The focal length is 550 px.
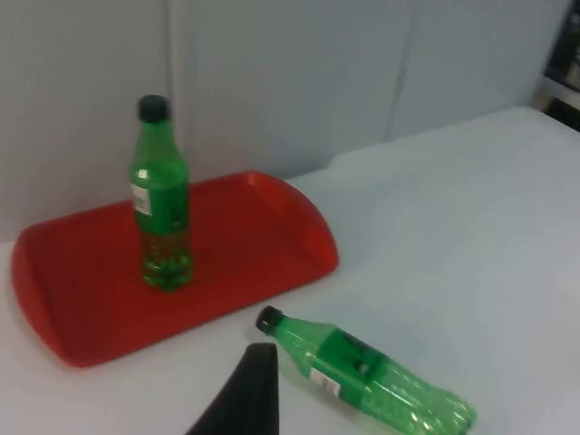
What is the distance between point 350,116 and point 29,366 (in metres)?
0.592

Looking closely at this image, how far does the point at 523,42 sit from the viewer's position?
1034 mm

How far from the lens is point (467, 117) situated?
109.0 cm

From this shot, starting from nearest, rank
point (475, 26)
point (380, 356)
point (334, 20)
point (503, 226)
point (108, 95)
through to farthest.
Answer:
point (380, 356), point (108, 95), point (334, 20), point (503, 226), point (475, 26)

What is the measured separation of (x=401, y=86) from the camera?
3.061 feet

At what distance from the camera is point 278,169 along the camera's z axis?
0.897 meters

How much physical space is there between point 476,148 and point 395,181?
0.209m

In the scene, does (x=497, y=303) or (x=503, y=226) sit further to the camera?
(x=503, y=226)

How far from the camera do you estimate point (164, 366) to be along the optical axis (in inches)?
23.14

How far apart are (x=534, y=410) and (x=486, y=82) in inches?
26.29

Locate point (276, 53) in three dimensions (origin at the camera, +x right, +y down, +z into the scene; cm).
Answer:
(-2.3, -23.6, 75.7)

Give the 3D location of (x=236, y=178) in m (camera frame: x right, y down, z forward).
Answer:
(-0.088, -0.076, 0.847)

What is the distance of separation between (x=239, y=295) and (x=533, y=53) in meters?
0.782

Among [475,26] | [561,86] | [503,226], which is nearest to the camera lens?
[503,226]

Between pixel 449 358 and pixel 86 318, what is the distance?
408mm

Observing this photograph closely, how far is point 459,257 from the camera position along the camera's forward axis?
0.764m

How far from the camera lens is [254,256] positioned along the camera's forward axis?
72.7 cm

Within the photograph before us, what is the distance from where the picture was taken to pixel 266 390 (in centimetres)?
9.5

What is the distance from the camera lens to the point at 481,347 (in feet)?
2.110

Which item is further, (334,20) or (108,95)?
(334,20)

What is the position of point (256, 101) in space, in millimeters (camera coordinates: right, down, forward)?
(-52, -180, 789)

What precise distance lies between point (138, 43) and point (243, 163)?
9.96 inches

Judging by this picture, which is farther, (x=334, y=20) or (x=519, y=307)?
(x=334, y=20)
